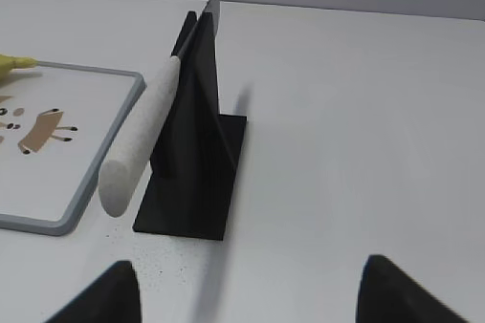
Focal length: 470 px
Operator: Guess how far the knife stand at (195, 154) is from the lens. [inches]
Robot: 15.6 inches.
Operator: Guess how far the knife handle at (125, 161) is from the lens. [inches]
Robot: 10.1 inches.
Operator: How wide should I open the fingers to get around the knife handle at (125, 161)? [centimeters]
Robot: 2.2 centimeters.
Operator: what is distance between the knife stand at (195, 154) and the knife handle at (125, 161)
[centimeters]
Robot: 14.3 centimeters.
